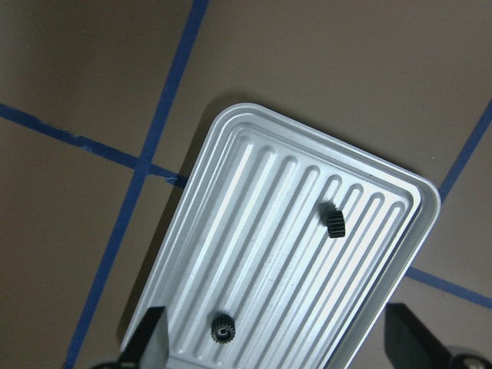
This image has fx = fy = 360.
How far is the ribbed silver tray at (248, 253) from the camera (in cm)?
31.9
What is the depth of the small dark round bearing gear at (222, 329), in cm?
31.3
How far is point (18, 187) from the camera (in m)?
0.280
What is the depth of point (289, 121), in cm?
27.1
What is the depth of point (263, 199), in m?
0.294
